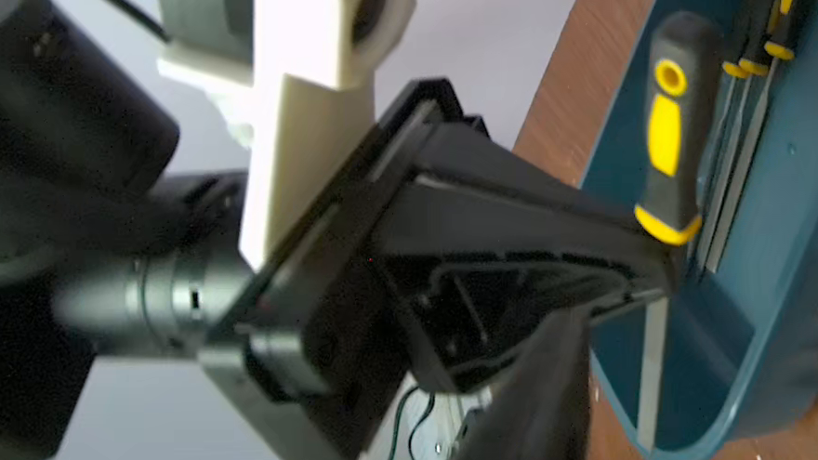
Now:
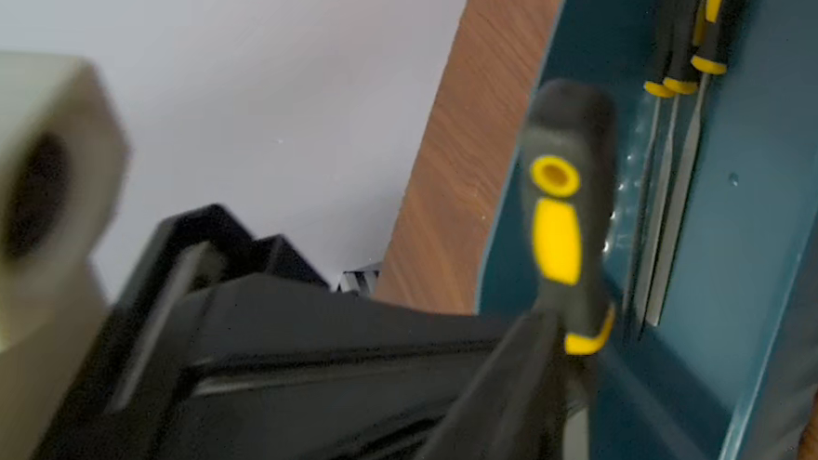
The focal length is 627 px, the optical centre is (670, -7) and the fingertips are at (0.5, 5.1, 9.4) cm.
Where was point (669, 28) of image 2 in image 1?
[748, 17]
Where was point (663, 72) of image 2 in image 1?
[739, 53]
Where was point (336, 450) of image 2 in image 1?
[489, 248]
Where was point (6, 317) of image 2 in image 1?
[347, 71]
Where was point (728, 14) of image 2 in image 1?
[799, 9]
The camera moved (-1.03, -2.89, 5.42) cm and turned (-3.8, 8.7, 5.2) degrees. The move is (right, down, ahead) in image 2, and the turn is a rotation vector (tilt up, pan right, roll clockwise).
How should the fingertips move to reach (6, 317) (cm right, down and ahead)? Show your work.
Same point in image 1: (347, 71)
Lens distortion: small
Corrected for the turn = (347, 71) rotated by (3.8, -8.7, -5.2) degrees = (226, 71)
Shift in y = 71 - 317 = -246 px
Pixels from centre = 71 - (-7) = 78 px
Depth = (focal length * move down - pixels from centre * move ahead) / shift = (627 * (-2.89) - 78 * 5.42) / (-246) = (-1812.03 - 422.76) / (-246) = -2234.79 / (-246) = 9.1 cm
Right of the camera: about -9.7 cm
Down from the camera: about 4.4 cm
From the fingertips = (right, down, depth) - fingertips = (-9.7, 4.4, 9.1) - (0.5, 5.1, 9.4) = (-10.2, -0.7, -0.3) cm
Between the fingers? no
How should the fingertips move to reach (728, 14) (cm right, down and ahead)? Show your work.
Same point in image 1: (799, 9)
Lens distortion: small
Corrected for the turn = (799, 9) rotated by (3.8, -8.7, -5.2) degrees = (701, -40)
Shift in y = -40 - 14 = -54 px
Pixels from centre = -40 - (-7) = -33 px
Depth = (focal length * move down - pixels from centre * move ahead) / shift = (627 * (-2.89) - (-33) * 5.42) / (-54) = (-1812.03 - (-178.86)) / (-54) = -1633.17 / (-54) = 30.2 cm
Right of the camera = (x - centre x) * depth / focal length = (728 - 670) * 30.2 / 627 = 2.8 cm
Down from the camera = (y - centre y) * depth / focal length = (14 - (-7)) * 30.2 / 627 = 1.0 cm
From the fingertips = (right, down, depth) - fingertips = (2.8, 1.0, 30.2) - (0.5, 5.1, 9.4) = (2.3, -4.1, 20.8) cm
Between the fingers? no
